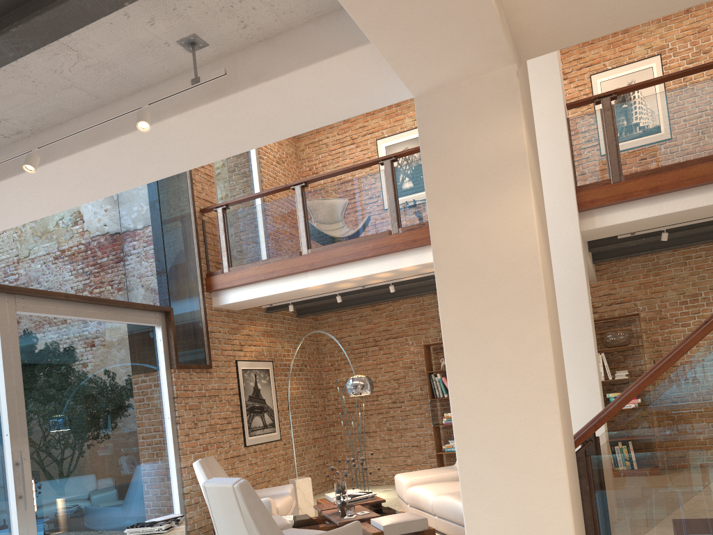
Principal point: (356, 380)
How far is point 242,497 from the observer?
418 cm

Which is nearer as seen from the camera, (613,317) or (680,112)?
(680,112)

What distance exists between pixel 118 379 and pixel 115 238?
194cm

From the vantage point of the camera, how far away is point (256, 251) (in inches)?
298

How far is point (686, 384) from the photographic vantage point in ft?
8.85

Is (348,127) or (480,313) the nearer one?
(480,313)

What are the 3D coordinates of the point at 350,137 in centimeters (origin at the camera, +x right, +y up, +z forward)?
(-10, 409, 1020)

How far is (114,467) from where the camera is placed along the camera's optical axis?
6241 millimetres

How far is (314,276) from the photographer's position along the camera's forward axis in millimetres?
7278

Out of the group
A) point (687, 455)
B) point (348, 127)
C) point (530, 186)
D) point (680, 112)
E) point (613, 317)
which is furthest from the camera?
point (348, 127)

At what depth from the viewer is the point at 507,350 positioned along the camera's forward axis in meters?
2.53

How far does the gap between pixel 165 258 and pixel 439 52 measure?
5.44 meters

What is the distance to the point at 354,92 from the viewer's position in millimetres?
2812

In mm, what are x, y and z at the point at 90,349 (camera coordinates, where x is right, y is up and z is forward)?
(-2690, 317, 6131)

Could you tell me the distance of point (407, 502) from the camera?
686 centimetres

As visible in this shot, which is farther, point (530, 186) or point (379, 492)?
point (379, 492)

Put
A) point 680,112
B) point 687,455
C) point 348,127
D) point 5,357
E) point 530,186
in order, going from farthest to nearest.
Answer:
point 348,127, point 680,112, point 5,357, point 687,455, point 530,186

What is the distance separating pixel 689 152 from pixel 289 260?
4.29 meters

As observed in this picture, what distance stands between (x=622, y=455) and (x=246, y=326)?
21.2ft

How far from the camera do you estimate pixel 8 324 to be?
5280 mm

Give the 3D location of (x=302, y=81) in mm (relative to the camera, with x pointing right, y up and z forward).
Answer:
(-237, 1314, 2671)

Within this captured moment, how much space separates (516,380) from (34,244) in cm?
565

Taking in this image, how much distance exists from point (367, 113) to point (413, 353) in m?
4.06
